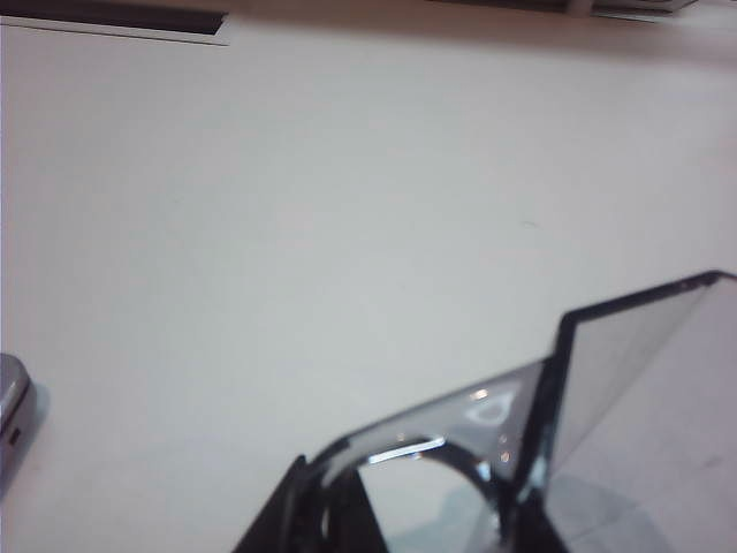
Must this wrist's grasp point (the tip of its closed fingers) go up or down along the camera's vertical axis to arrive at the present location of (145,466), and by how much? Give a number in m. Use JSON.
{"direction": "down", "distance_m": 0.021}

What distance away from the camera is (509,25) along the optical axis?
18.79 inches

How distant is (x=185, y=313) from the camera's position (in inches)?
8.03

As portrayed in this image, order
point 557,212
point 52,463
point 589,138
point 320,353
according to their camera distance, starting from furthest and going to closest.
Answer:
point 589,138 → point 557,212 → point 320,353 → point 52,463

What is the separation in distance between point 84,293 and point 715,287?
27.4cm

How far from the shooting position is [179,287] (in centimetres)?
21.4

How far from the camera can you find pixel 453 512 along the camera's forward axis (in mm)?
155

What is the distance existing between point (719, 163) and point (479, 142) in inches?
5.95

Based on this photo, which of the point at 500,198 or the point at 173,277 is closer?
the point at 173,277

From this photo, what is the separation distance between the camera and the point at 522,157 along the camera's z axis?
31.2cm

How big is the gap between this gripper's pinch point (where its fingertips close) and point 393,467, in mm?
74

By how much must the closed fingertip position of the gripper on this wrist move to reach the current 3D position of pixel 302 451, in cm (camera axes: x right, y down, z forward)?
(-1.4, 1.9, 7.2)

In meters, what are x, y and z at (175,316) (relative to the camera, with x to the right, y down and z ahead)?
(-0.077, 0.016, 0.203)

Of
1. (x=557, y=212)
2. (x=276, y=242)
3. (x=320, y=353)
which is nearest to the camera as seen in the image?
(x=320, y=353)

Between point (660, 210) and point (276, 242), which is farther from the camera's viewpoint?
point (660, 210)

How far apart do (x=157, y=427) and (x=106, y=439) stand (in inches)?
0.59

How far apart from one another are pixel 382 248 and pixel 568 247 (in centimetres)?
9.1

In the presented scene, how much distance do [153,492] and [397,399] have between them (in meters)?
0.081

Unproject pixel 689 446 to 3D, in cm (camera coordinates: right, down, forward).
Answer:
(10.7, 5.8, 17.9)

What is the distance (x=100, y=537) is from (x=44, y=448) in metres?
0.036

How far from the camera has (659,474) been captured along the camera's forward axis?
171mm

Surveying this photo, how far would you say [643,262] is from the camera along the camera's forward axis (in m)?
0.251

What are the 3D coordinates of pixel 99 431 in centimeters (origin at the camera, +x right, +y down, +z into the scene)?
(-8.7, 5.0, 16.7)

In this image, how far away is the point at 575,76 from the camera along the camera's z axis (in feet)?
1.331

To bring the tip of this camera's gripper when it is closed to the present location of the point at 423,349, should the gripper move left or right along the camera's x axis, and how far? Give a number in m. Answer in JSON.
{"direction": "right", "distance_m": 0.027}

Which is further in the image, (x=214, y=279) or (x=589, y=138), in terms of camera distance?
(x=589, y=138)

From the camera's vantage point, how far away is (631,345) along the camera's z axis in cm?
21.1
